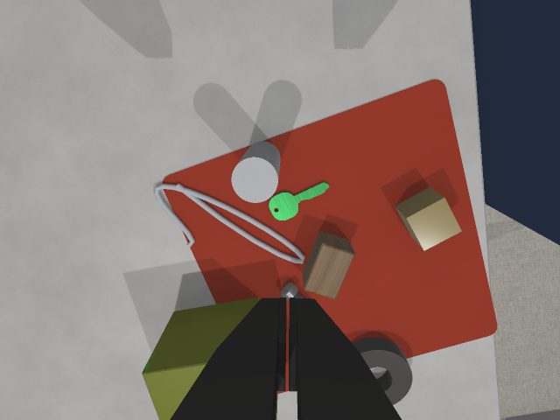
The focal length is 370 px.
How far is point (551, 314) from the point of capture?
1215mm

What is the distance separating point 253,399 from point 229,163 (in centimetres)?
25.3

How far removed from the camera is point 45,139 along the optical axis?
1.033ft

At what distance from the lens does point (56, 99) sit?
305mm

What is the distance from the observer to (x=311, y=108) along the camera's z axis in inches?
11.93

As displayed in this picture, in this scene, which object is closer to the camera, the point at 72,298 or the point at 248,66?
the point at 248,66

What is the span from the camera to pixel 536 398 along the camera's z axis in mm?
1316

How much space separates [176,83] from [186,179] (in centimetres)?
7.9

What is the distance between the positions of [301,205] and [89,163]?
0.186 m

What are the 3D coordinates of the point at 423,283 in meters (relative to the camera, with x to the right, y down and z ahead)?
(0.133, 0.068, 0.347)

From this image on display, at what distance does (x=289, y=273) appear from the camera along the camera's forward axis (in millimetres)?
347

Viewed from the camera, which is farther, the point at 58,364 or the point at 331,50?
the point at 58,364

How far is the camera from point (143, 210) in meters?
0.332

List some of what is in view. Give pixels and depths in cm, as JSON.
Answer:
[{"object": "block", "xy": [327, 265], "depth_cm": 30.9}, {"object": "box", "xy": [189, 351], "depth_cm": 29.5}, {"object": "key", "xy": [292, 201], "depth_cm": 32.3}, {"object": "cylinder", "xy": [257, 172], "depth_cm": 23.5}]

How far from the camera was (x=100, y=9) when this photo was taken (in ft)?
0.933

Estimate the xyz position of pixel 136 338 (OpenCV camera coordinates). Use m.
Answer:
(-0.143, 0.128, 0.373)

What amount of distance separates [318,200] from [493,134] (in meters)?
0.851

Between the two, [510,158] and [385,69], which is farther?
[510,158]
